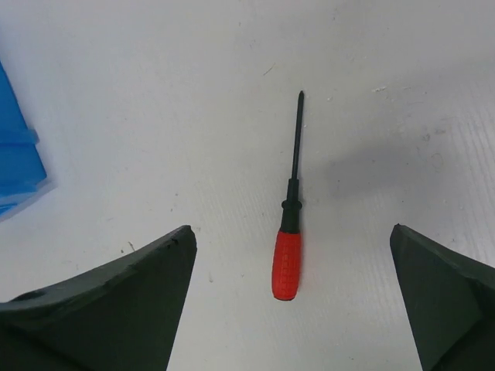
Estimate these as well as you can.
the translucent blue bin near (6, 169) lateral position vs fingertips (inches; count left as positive) = 11.8
the screwdriver near (286, 264) lateral position vs fingertips (inches; use signs: + is left) = 0.3
viewer distance to the translucent blue bin near (6, 169) (inches) = 13.5
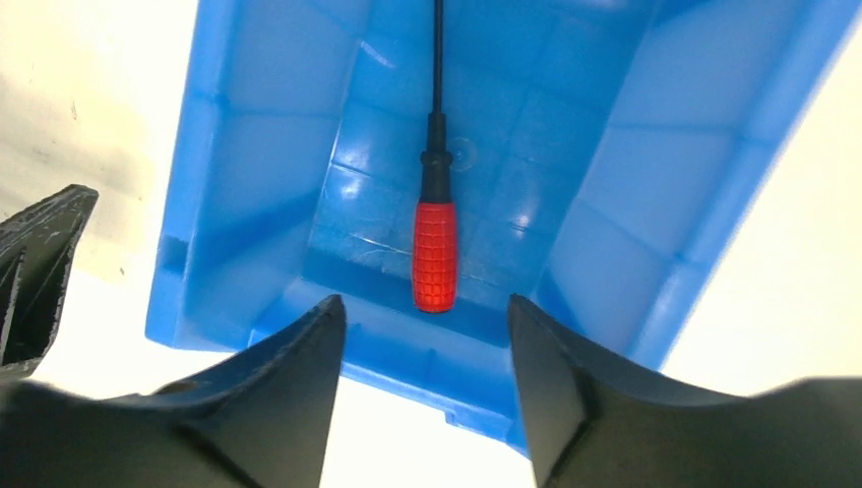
the translucent blue bin near (623, 102) lateral position vs fingertips (inches; count left as positive) = -3.6
viewer distance to the translucent blue bin near (623, 102) (inches) = 8.1
